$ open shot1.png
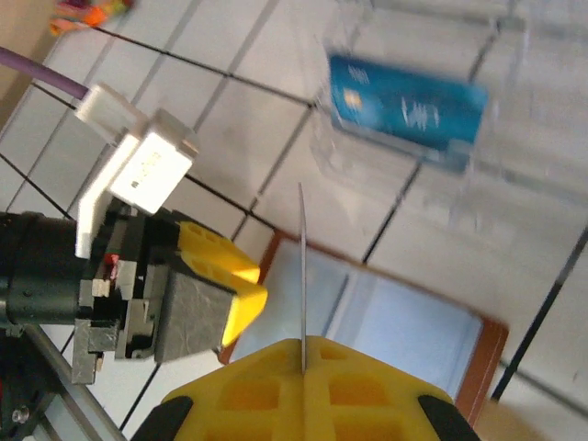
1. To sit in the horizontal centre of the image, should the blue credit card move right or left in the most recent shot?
left
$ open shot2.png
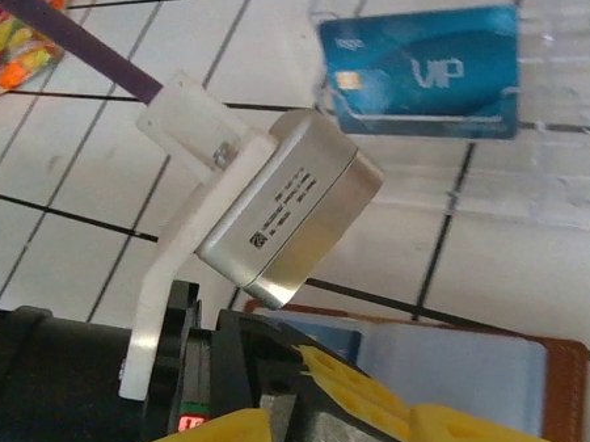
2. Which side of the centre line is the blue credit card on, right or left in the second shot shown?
right
